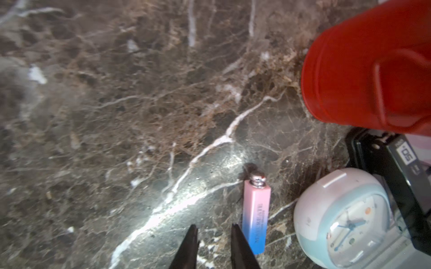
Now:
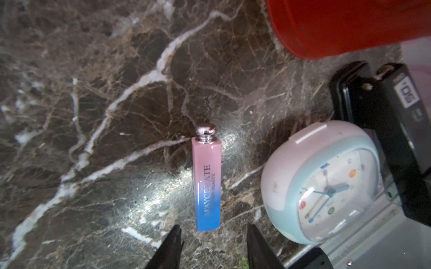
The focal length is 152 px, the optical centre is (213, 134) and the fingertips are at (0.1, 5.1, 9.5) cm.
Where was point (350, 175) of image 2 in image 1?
[366, 212]
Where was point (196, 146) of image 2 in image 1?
[251, 190]
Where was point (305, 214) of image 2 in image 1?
[330, 243]
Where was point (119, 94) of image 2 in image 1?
[199, 151]
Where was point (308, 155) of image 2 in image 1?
[334, 198]
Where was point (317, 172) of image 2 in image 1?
[342, 211]
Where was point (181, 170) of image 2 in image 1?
[234, 205]
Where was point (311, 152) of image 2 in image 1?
[336, 196]
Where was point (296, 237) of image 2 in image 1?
[325, 263]
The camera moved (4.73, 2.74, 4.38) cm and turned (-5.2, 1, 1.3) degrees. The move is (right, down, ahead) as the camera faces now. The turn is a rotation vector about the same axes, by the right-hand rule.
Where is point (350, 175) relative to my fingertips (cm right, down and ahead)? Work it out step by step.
Same point in image 1: (366, 212)
Lens distortion: small, but non-square pixels can throw off triangulation
Depth by eye ≈ 13.3 cm
Right of the camera ≈ 12.1 cm
Down from the camera ≈ 3.3 cm
From the fingertips = (right, down, depth) - fingertips = (12.1, 3.3, 13.3) - (0.1, 5.1, 9.5) = (12.0, -1.8, 3.8) cm
If I closed now, would that point be between the fingertips? no
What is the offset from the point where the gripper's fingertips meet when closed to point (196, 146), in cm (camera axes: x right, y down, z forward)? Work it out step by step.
Same point in image 1: (251, 190)
Lens distortion: small
Without the rotation = (251, 190) rotated by (5.2, -1, -1.3) degrees = (248, 174)
Shift in x = 248 - 196 = 52 px
Pixels from centre = 248 - 213 = 35 px
Depth = (focal length * move right - pixels from centre * move ahead) / shift = (152 * 4.73 - 35 * 4.38) / 52 = (718.96 - 153.3) / 52 = 565.66 / 52 = 10.9 cm
Right of the camera = (x - centre x) * depth / focal length = (196 - 213) * 10.9 / 152 = -1.2 cm
Down from the camera = (y - centre y) * depth / focal length = (146 - 134) * 10.9 / 152 = 0.9 cm
From the fingertips = (right, down, depth) - fingertips = (-1.2, 0.9, 10.9) - (0.1, 5.1, 9.5) = (-1.3, -4.2, 1.4) cm
If I closed now, would that point be between the fingertips? no
